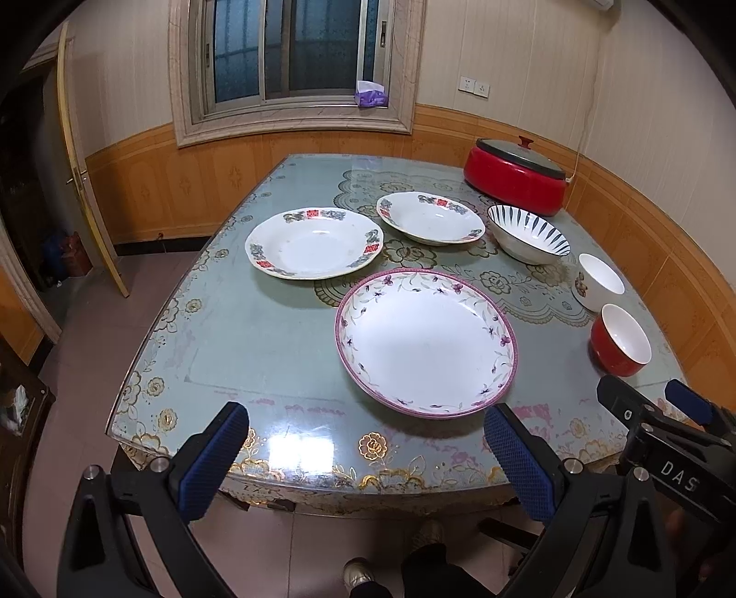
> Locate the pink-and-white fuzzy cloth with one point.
Can't see any pink-and-white fuzzy cloth
